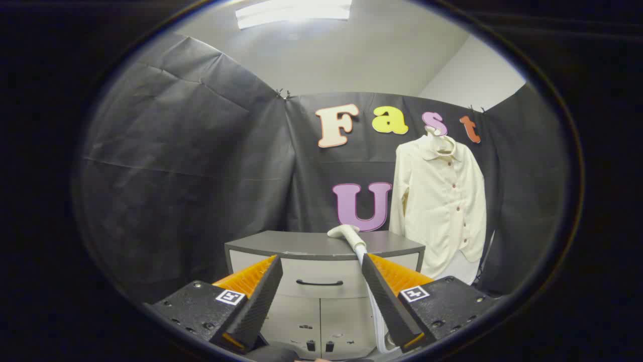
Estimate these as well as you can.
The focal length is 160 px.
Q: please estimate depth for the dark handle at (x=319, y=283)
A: 332mm.
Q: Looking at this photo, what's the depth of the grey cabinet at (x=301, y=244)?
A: 441mm.
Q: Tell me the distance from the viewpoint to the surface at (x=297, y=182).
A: 881mm.
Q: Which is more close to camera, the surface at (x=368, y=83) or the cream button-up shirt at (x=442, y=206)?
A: The cream button-up shirt at (x=442, y=206).
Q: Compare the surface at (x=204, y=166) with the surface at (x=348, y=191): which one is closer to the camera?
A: The surface at (x=204, y=166).
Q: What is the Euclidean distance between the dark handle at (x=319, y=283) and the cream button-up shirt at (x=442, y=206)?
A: 491mm.
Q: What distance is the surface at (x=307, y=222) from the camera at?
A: 869mm.
